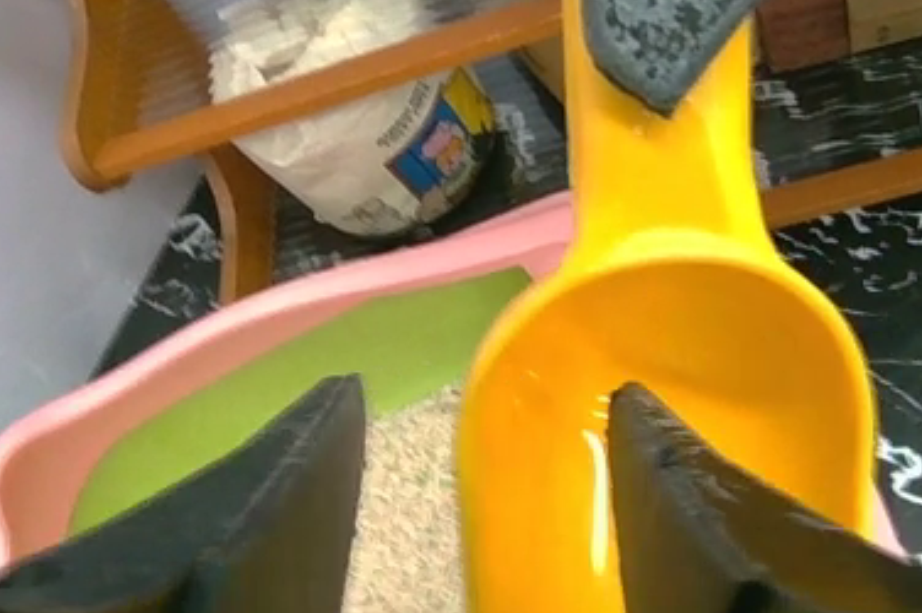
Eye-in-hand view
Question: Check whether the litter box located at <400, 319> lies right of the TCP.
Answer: no

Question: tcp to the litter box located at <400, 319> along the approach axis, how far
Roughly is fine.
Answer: Around 20 cm forward.

